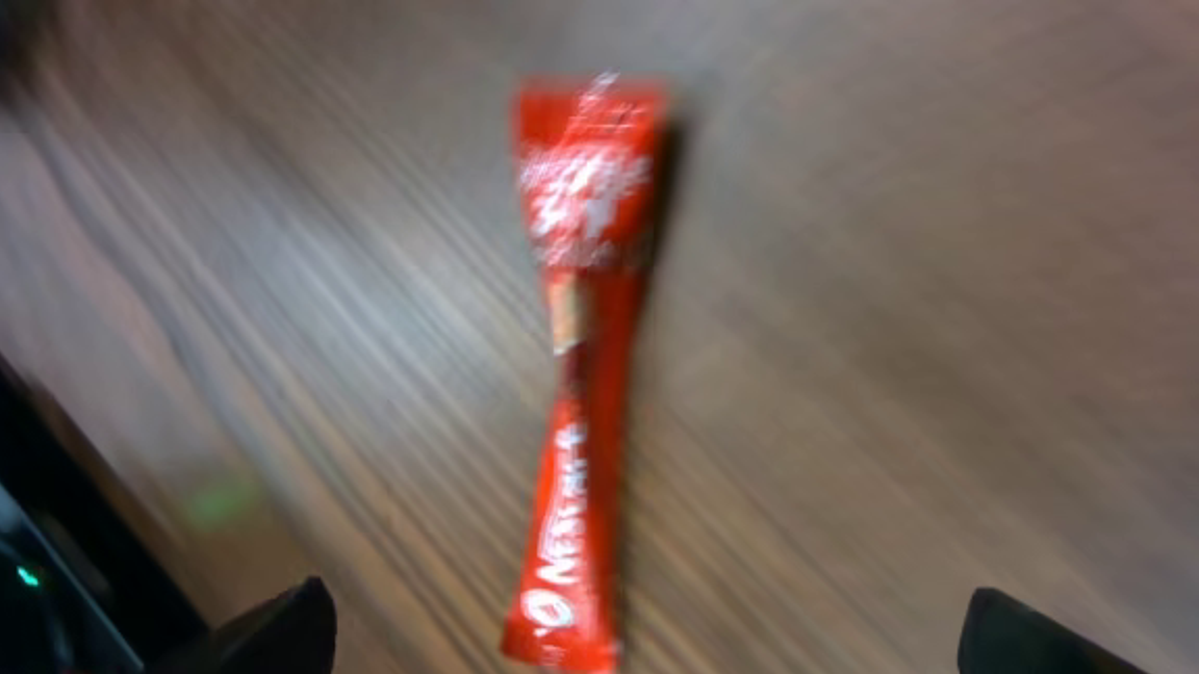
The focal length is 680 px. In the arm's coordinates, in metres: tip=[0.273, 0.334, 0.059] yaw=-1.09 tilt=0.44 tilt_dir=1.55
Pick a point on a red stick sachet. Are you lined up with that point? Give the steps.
Red stick sachet: at (592, 125)
Going straight down, the gripper lands at: (768, 453)
Error right in the image ≈ -0.040 m
Error up in the image ≈ 0.075 m
Image right, in the arm's axes = (cos(yaw), sin(yaw)) = (cos(-1.09), sin(-1.09)) = (0.462, -0.887)
Image up, in the arm's axes = (-sin(yaw), cos(yaw)) = (0.887, 0.462)
Move = error right × image right + error up × image up = -0.040 × (0.462, -0.887) + 0.075 × (0.887, 0.462) = (0.048, 0.070) m
Target = tip + move = (0.273, 0.334) + (0.048, 0.070) = (0.321, 0.404) m
Distance to move = √(0.048² + 0.070²) = 0.085 m
Lined up (within 0.02 m)? 0.085 ≥ 0.02, so no
